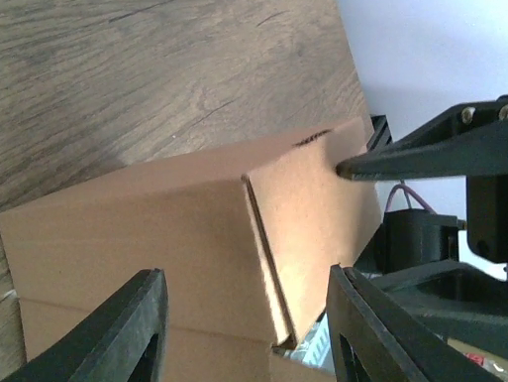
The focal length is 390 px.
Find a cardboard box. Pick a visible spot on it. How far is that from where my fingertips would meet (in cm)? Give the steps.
Where the fingertips would meet: at (248, 290), depth ≈ 9.5 cm
Cardboard box: at (247, 222), depth ≈ 11.2 cm
Forward = object depth - fingertip depth = 11.2 - 9.5 = 1.7 cm
Right of the fingertips ≈ 0.0 cm
Down from the fingertips ≈ -1.4 cm
Straight-line distance = √(forward² + right² + down²) = √(1.7² + 0.0² + (-1.4)²) = 2.2 cm
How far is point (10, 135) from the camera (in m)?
0.228
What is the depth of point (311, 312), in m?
0.129
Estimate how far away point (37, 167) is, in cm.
23.7
